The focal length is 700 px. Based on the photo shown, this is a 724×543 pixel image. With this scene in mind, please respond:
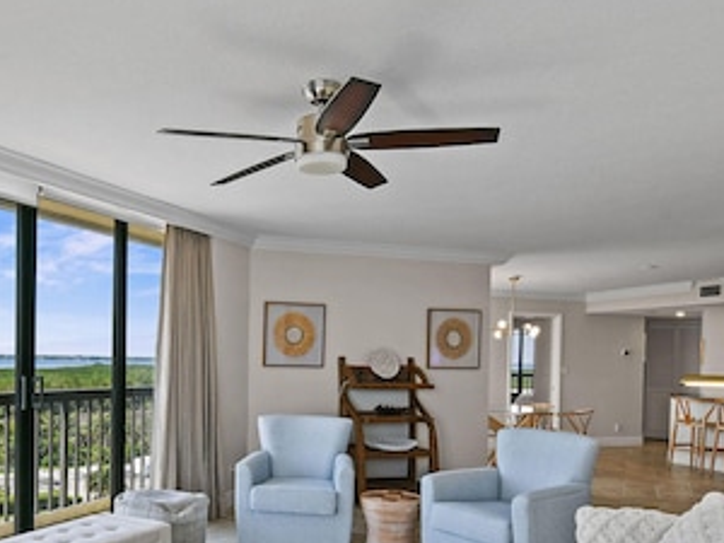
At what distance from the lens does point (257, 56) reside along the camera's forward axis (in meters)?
2.58

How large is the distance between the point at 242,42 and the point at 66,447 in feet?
11.4

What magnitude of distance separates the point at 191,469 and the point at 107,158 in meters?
2.48

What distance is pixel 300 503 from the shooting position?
4.18 metres

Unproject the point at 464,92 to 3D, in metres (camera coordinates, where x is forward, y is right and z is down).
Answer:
(3.06, 0.37, -0.69)

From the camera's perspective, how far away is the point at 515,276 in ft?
29.0

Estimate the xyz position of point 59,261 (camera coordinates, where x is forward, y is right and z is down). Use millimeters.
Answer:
(4489, -2042, -75)

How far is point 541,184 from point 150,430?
3335 mm

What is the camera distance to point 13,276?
13.4ft

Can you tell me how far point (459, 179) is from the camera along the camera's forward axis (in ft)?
14.5

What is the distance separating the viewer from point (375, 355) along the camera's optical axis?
643 centimetres

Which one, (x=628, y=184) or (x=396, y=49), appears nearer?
(x=396, y=49)

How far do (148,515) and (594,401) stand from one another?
29.5ft

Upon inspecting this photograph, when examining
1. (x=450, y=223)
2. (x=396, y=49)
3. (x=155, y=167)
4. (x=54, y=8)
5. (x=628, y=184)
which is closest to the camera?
(x=54, y=8)

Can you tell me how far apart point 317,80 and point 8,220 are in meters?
2.46

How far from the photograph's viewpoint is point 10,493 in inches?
162

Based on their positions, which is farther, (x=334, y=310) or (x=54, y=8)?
(x=334, y=310)

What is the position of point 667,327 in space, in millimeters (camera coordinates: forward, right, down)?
(12507, 4782, 997)

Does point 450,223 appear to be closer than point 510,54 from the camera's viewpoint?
No

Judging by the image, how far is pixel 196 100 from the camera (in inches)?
117

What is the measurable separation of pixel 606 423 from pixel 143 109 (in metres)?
10.1

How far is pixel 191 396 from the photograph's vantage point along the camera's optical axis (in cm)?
514

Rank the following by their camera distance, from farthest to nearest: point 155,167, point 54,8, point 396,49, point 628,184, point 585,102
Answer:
1. point 628,184
2. point 155,167
3. point 585,102
4. point 396,49
5. point 54,8
